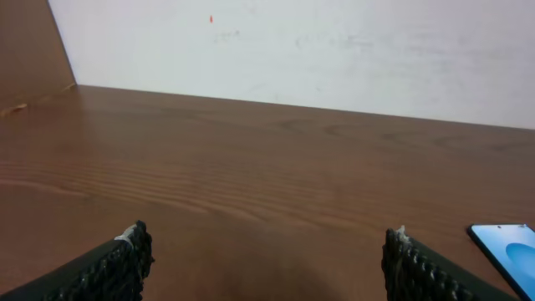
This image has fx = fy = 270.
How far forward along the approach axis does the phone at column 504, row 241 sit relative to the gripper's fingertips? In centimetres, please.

15.5

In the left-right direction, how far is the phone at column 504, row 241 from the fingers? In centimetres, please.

right 26.3

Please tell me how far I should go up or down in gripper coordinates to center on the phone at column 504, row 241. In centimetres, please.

down 15.1

